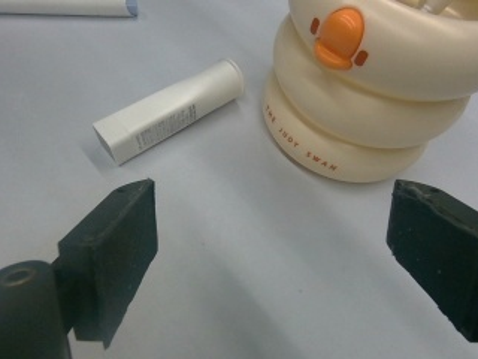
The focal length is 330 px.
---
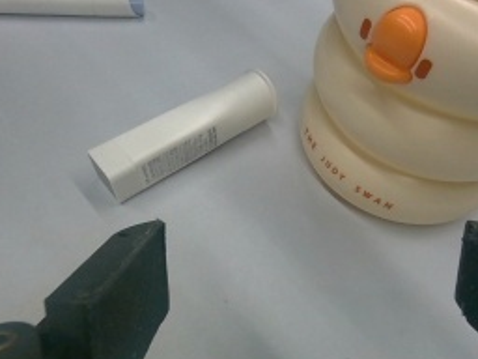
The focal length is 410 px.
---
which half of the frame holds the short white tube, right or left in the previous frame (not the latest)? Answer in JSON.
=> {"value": "left"}
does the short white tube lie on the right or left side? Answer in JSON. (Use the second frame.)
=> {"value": "left"}
